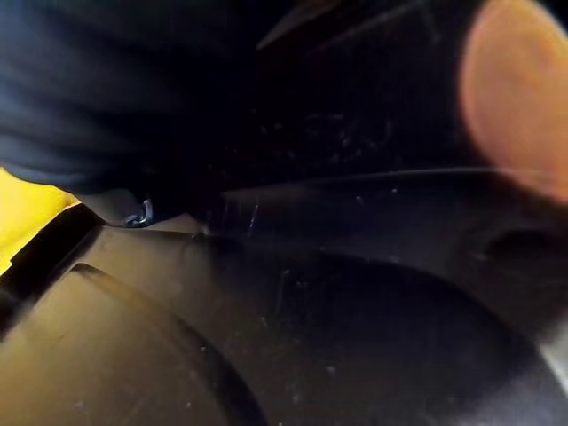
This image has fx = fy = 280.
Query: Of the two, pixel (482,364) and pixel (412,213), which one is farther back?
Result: pixel (412,213)
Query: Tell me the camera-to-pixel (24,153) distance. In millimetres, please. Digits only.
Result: 90
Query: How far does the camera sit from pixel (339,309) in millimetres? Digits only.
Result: 86
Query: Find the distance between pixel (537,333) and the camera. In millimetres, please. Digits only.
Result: 61
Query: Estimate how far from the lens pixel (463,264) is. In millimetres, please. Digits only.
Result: 76
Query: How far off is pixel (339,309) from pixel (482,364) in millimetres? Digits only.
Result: 36
